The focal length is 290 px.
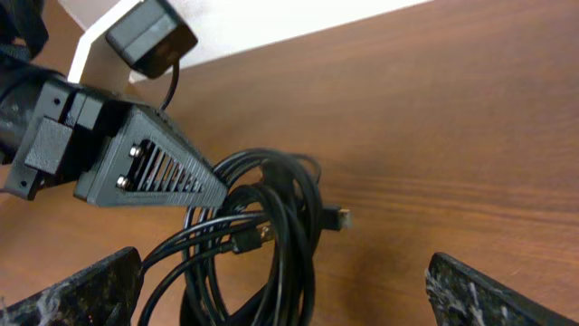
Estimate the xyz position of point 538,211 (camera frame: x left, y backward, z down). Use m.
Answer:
(-0.178, -0.205, 0.035)

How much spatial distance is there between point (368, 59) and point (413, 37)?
7.1cm

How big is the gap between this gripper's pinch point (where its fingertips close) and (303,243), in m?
0.047

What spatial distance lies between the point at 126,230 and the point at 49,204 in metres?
0.323

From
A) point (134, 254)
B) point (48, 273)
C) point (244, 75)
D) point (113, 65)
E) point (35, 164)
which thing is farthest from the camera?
point (244, 75)

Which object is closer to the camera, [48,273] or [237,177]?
[237,177]

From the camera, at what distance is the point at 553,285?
6.88 inches

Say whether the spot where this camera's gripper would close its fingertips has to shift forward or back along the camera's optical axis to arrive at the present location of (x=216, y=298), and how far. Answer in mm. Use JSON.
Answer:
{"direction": "forward", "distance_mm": 85}

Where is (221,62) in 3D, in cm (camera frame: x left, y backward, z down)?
(16.6, -74.0, -24.9)

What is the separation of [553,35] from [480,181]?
0.697 ft

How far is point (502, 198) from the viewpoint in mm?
221

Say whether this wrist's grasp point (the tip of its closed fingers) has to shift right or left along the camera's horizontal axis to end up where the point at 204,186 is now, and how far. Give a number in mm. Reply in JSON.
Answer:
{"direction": "left", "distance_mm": 54}

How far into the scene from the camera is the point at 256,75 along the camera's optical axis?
0.588 metres

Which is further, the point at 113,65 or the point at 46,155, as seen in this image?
the point at 113,65

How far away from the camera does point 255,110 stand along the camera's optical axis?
1.601 feet

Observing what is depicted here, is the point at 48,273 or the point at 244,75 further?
the point at 244,75

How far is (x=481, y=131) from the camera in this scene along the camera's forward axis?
0.270 metres

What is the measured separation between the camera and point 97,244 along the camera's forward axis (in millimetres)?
421

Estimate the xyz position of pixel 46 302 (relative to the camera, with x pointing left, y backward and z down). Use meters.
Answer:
(0.050, -0.061, 0.030)

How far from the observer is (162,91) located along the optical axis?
789mm

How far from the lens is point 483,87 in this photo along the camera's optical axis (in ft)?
1.008

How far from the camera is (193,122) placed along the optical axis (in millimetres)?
565

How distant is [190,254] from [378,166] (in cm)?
19.5

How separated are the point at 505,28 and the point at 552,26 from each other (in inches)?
1.75

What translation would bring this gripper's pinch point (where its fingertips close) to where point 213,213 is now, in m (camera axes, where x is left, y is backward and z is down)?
(0.049, -0.101, -0.001)

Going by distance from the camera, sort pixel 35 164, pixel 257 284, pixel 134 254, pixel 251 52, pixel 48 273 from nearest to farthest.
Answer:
pixel 134 254, pixel 35 164, pixel 257 284, pixel 48 273, pixel 251 52

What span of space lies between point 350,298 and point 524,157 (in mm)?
181
